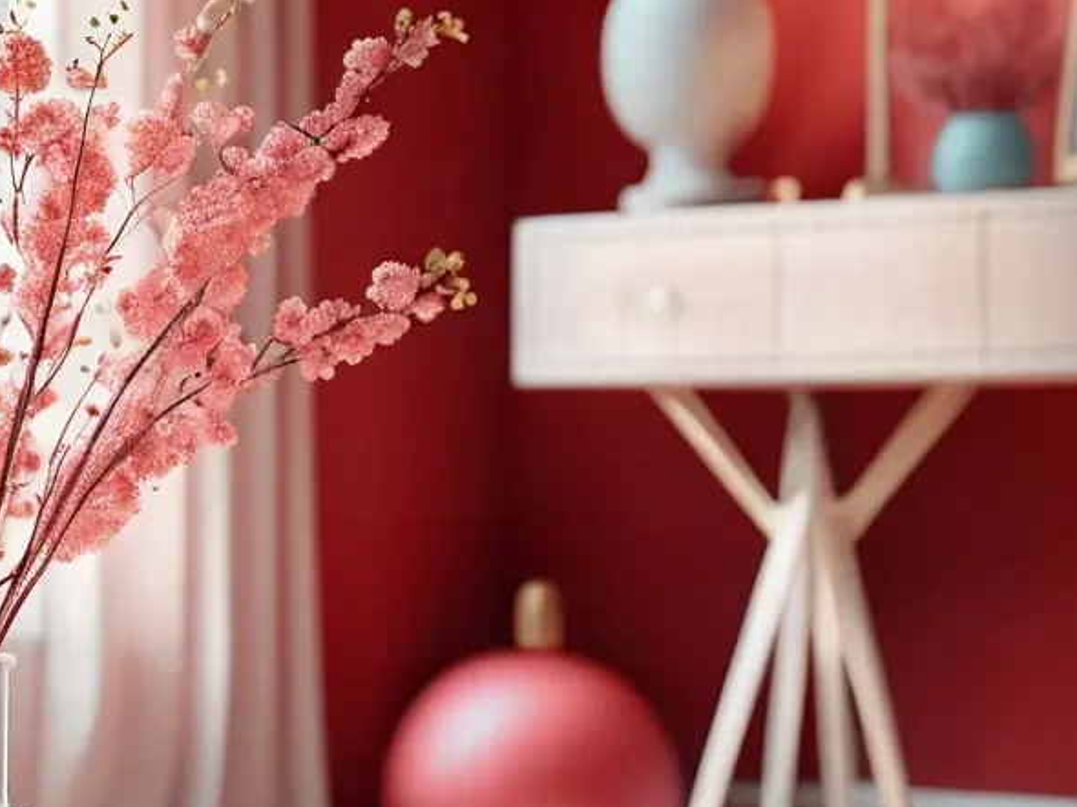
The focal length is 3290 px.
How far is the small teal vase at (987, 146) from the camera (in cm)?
445.7
